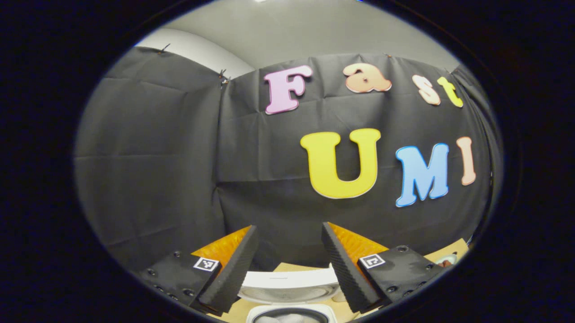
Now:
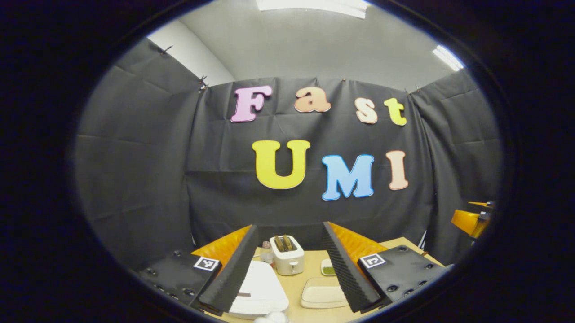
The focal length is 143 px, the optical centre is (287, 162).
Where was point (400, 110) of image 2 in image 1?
[453, 90]
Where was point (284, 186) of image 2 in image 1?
[350, 194]
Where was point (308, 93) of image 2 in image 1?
[358, 70]
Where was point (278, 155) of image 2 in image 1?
[339, 152]
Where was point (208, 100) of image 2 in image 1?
[233, 93]
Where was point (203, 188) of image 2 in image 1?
[240, 202]
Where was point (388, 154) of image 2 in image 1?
[458, 142]
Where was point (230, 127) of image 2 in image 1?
[266, 120]
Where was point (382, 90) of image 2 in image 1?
[428, 68]
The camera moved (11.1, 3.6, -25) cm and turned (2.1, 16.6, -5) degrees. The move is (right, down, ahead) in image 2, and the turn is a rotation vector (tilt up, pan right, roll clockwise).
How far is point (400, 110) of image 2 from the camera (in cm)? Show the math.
Match in image 1: (453, 90)
Lens distortion: too large to triangulate
Depth ~ 87.5 cm
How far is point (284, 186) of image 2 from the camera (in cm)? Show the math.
Match in image 1: (350, 194)
Lens distortion: too large to triangulate
Depth ~ 88.0 cm
